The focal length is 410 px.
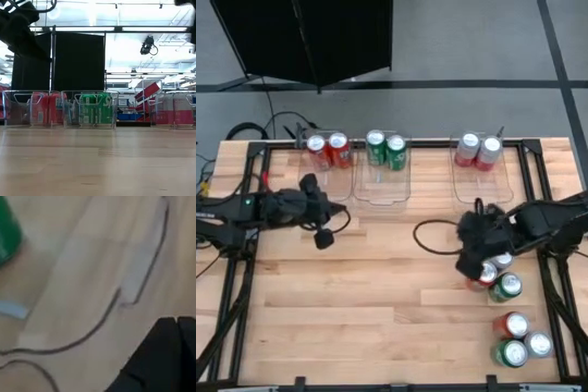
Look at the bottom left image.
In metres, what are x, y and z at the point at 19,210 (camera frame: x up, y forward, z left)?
(0.087, 0.429, 0.080)

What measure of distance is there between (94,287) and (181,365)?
0.270 meters

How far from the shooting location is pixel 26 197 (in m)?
0.440

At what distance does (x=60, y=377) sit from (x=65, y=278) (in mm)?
92

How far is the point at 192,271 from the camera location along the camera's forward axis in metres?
0.332

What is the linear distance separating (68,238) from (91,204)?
0.048 metres

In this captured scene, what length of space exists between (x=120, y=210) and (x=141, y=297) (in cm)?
10.5

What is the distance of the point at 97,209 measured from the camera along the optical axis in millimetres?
402

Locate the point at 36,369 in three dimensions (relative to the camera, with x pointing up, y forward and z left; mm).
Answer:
(-56, 316, 45)

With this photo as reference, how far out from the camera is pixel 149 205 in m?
0.389

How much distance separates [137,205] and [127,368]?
0.333m

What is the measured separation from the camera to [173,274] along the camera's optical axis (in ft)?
1.098

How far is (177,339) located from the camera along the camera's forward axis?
0.089 m

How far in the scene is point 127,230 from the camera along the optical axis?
37.5cm

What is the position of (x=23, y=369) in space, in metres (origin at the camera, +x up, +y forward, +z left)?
(-0.056, 0.319, 0.055)

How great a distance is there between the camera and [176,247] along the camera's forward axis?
1.149 feet

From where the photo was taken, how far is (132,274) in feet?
1.132
